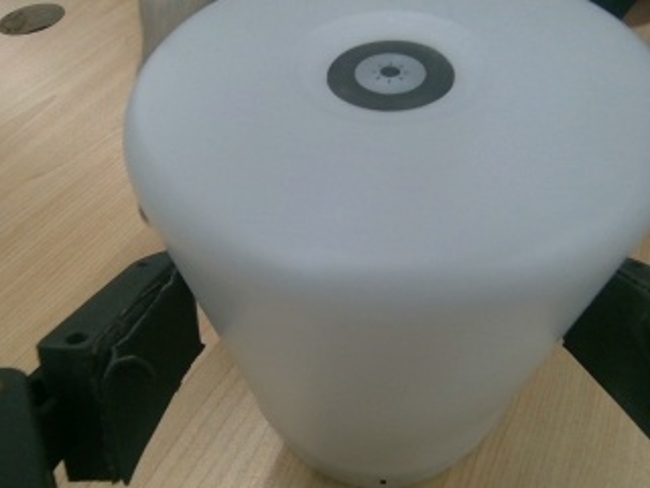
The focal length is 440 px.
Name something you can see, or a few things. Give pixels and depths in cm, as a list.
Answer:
- cylinder [401,234]: 4.9 cm

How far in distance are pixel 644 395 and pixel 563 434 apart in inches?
3.31

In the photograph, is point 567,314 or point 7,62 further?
point 7,62

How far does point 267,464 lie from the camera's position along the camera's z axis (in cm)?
14.6

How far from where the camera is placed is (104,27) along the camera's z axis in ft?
1.085

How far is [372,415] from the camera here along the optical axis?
0.089m

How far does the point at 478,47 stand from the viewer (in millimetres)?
65

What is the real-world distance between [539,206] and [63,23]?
401 mm

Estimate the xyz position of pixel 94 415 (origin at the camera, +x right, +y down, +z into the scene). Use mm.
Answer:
(-34, 26, 66)

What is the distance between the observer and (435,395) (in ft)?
0.219

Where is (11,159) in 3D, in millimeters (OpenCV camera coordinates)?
(-174, -47, 247)

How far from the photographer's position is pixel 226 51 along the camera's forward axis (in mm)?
67

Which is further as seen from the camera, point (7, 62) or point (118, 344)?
point (7, 62)

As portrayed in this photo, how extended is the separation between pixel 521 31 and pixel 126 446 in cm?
9.1

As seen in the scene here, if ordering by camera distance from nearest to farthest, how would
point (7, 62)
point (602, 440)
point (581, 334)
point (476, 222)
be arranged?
1. point (476, 222)
2. point (581, 334)
3. point (602, 440)
4. point (7, 62)

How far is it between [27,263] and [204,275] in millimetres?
190

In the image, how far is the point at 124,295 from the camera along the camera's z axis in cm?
7.5

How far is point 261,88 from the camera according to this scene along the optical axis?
62mm
